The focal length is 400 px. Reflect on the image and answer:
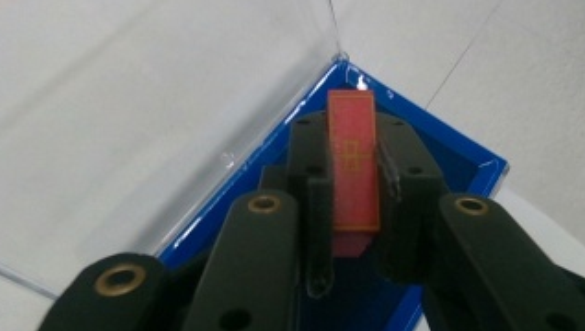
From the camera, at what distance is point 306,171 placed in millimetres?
88

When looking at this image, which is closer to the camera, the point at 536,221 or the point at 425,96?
the point at 536,221

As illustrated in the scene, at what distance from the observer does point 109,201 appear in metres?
0.161

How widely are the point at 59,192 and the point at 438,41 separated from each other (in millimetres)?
187

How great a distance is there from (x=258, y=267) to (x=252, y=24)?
16.6cm

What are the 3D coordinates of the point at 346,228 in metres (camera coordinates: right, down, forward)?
(0.013, 0.015, 0.096)

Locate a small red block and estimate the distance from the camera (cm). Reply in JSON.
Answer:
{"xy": [352, 160], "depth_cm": 10.2}

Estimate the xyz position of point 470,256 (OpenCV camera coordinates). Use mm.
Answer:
(29, 15, 63)

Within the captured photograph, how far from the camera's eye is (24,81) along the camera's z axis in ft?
0.603

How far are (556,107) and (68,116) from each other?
22.5 centimetres

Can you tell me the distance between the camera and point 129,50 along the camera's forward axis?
194mm

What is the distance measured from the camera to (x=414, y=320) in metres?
0.128

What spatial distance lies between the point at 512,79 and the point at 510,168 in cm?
6.2

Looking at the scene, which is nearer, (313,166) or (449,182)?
(313,166)

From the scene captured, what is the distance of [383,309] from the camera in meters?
0.130

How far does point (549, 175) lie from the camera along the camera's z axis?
6.73 inches

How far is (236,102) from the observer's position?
18.3cm

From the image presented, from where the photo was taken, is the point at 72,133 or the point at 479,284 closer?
the point at 479,284
